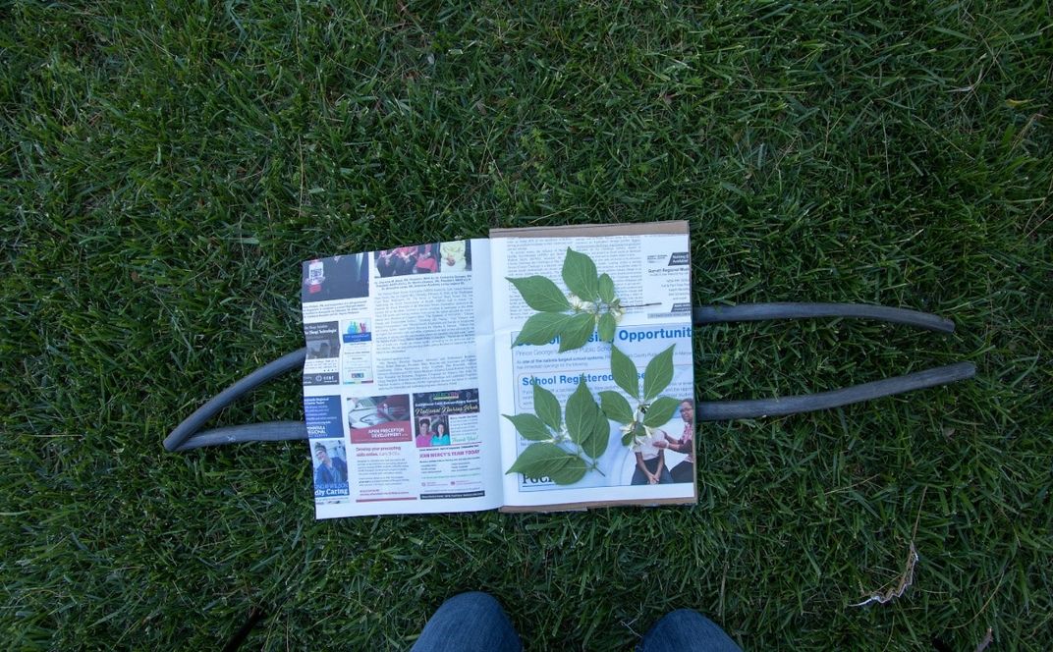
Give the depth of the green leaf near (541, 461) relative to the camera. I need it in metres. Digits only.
1.012
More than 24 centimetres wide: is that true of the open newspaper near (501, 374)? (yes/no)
yes
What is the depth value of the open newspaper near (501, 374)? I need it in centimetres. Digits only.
104.1
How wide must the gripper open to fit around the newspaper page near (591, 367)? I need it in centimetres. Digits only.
28.9
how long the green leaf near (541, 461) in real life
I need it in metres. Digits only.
0.106
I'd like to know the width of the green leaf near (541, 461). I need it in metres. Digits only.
0.049
